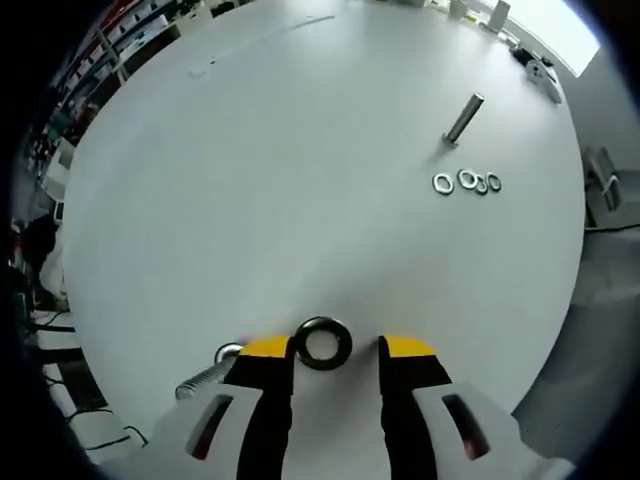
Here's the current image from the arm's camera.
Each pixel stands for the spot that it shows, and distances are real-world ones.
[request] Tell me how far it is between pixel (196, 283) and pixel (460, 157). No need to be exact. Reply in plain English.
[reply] Between pixel (196, 283) and pixel (460, 157), the distance is 25 centimetres.
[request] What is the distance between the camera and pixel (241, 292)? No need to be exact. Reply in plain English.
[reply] Seen from the camera, pixel (241, 292) lies at a depth of 13 centimetres.
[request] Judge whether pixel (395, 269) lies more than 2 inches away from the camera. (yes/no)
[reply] Yes.
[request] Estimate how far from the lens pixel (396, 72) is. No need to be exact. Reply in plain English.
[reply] From the lens, pixel (396, 72) is about 18 centimetres away.
